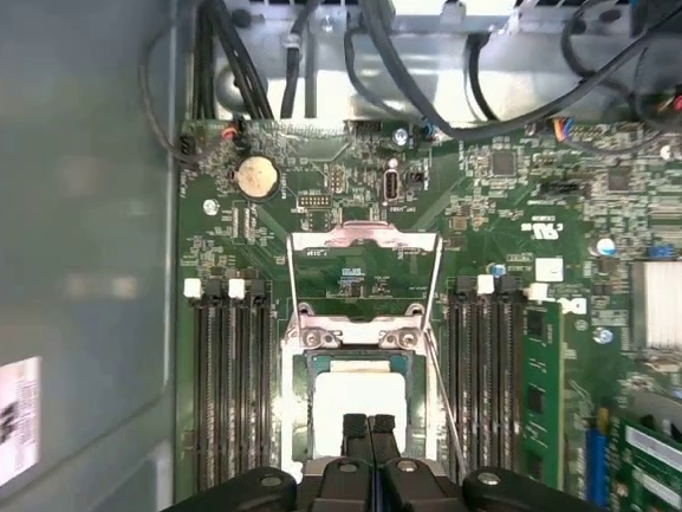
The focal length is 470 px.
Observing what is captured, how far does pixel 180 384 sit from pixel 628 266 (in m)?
0.230

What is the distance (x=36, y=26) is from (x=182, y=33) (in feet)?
0.419

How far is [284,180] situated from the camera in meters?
0.234

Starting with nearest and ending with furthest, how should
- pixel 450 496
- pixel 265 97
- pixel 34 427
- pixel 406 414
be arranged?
pixel 450 496, pixel 34 427, pixel 406 414, pixel 265 97

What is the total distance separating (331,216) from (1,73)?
0.147 m

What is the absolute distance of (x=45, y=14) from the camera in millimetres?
123

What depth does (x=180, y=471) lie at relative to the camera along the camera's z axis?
0.229 m

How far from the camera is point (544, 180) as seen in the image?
234mm

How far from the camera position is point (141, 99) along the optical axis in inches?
7.67

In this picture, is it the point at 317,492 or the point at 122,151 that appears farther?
the point at 122,151

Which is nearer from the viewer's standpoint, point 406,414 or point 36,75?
point 36,75

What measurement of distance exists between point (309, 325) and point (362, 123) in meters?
0.104

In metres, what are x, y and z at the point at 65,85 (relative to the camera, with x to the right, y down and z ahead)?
(-0.080, -0.050, 0.135)

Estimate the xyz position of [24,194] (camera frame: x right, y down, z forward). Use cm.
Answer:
(-8.2, -1.6, 12.0)

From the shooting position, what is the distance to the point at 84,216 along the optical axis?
0.151 m

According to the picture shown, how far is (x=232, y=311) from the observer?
22.8 centimetres

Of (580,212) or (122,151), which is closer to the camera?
(122,151)

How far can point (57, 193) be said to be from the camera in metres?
0.134

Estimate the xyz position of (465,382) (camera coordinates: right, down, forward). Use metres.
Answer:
(0.061, 0.062, 0.229)

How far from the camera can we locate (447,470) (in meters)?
0.228

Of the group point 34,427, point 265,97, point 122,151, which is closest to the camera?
point 34,427

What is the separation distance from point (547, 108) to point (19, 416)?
23.9 centimetres

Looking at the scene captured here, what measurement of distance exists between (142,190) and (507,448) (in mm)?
206
